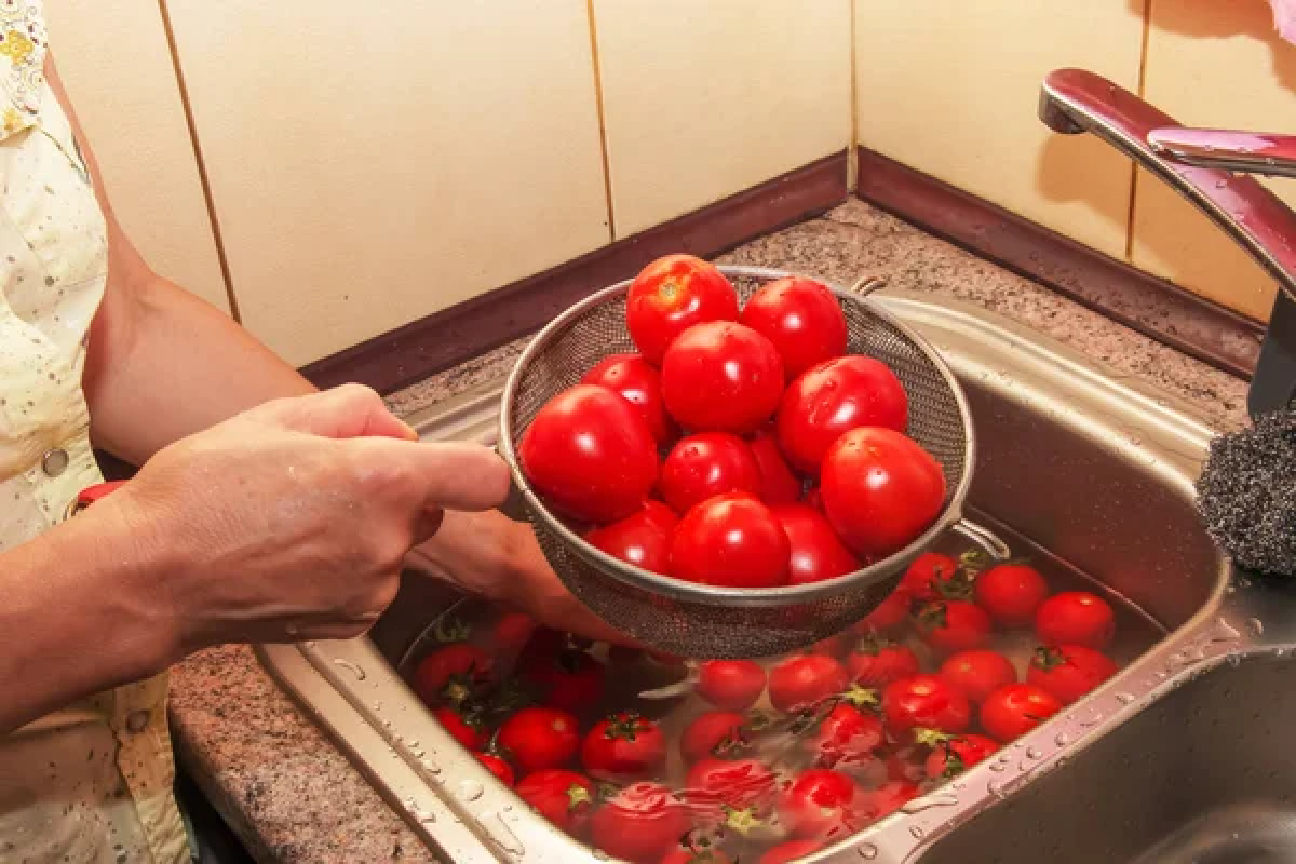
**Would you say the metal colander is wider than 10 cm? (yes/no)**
yes

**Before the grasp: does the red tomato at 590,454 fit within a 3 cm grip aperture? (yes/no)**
no

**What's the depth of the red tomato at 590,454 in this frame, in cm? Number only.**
97.0

